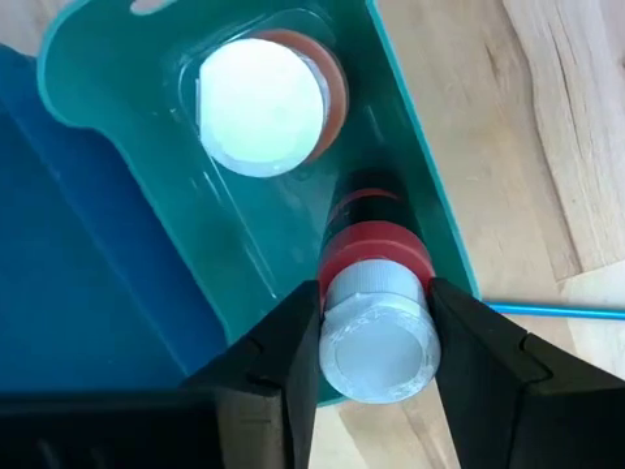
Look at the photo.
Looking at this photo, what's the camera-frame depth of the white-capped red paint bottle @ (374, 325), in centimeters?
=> 8.8 cm.
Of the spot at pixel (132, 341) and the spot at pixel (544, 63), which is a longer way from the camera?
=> The spot at pixel (132, 341).
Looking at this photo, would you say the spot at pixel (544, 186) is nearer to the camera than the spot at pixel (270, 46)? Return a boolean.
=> False
